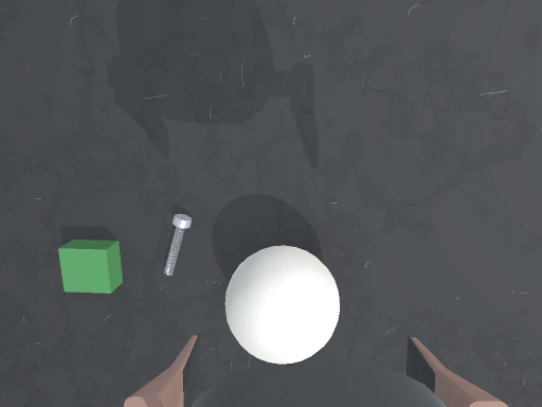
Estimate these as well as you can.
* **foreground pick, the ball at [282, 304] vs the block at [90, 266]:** The ball.
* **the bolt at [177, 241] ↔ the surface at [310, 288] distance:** 98 mm.
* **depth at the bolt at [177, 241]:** 265 mm.
